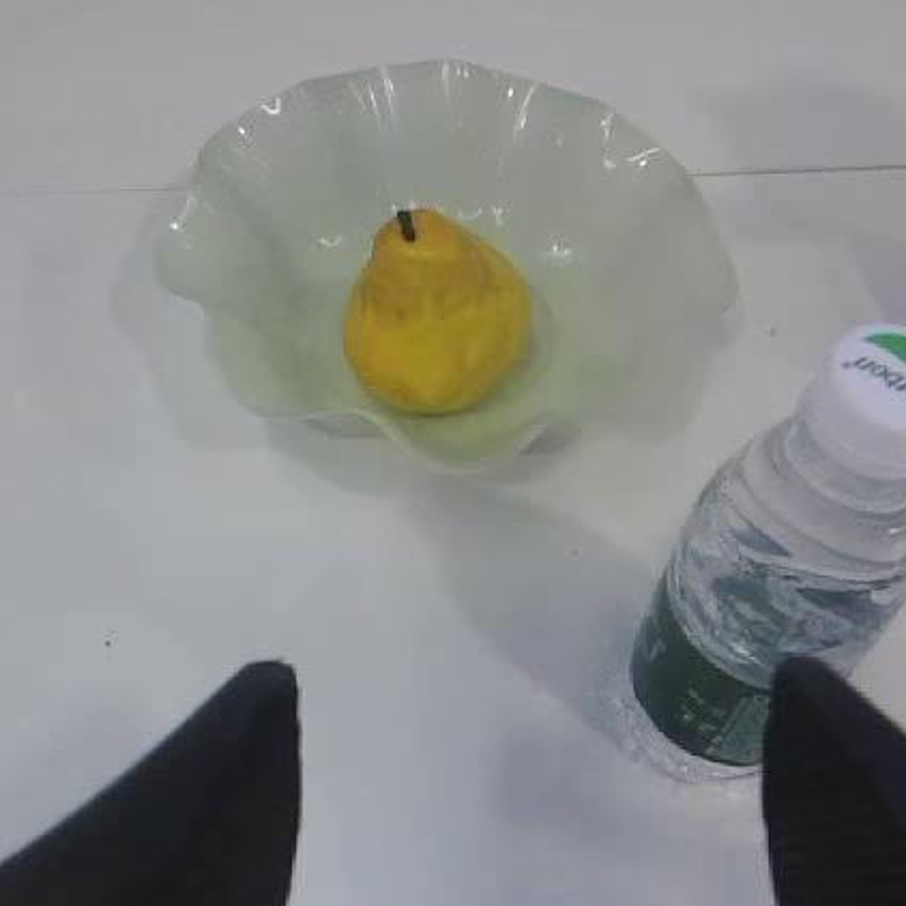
### Reading the photo left to right like a line of English text, do you come to the pale green plate seen at <606, 224> after or before the photo's centre?
A) after
B) before
A) after

### Which would need a bigger patch of clear table to be put down, the pale green plate seen at <606, 224> or the yellow pear?
A) the yellow pear
B) the pale green plate
B) the pale green plate

### Which of the pale green plate seen at <606, 224> or the yellow pear would be the wrong answer to 'which is bigger in real life?'
A) the pale green plate
B) the yellow pear
B) the yellow pear

